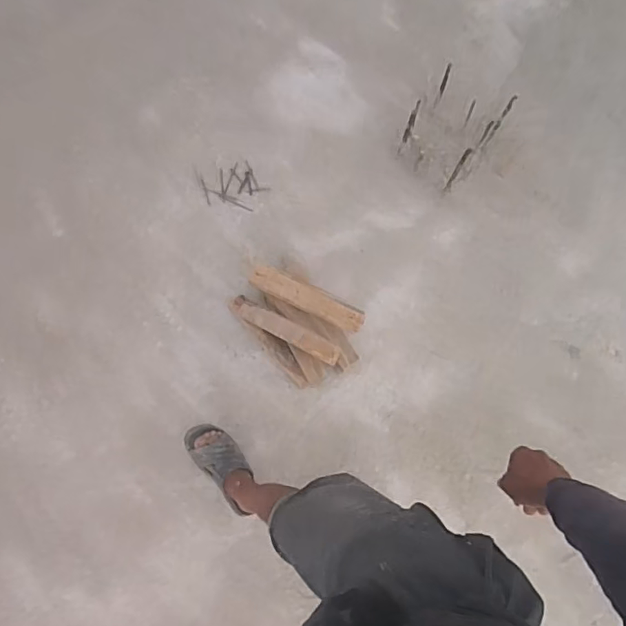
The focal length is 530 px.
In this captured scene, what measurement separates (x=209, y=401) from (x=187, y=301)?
11.87 inches

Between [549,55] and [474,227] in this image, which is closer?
[474,227]

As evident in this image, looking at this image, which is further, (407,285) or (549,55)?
(549,55)

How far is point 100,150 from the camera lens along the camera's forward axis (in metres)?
1.805

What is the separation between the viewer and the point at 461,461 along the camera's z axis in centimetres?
146.1

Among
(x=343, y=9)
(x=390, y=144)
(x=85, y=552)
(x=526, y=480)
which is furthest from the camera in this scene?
(x=343, y=9)

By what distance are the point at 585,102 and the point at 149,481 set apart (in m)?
1.807

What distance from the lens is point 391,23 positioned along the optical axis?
1.849 m

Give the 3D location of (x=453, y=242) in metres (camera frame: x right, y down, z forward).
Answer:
(0.416, -0.201, 1.581)

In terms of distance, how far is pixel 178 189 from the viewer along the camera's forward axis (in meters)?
1.718

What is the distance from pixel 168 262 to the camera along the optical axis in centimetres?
162.5

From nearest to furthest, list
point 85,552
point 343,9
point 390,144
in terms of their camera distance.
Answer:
point 85,552 < point 390,144 < point 343,9

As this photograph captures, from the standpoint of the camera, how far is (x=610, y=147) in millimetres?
1713

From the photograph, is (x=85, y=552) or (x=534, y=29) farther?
(x=534, y=29)

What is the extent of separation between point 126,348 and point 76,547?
1.945 ft

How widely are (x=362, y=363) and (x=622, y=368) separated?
30.43 inches

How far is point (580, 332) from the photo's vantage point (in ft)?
5.161

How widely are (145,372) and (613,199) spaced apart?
61.02 inches

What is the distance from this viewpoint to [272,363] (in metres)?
1.517

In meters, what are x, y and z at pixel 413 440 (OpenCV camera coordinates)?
(0.292, 0.371, 1.489)

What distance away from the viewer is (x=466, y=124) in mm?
1667

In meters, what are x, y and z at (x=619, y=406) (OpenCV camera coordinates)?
(0.908, 0.279, 1.516)

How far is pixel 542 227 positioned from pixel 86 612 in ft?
5.647
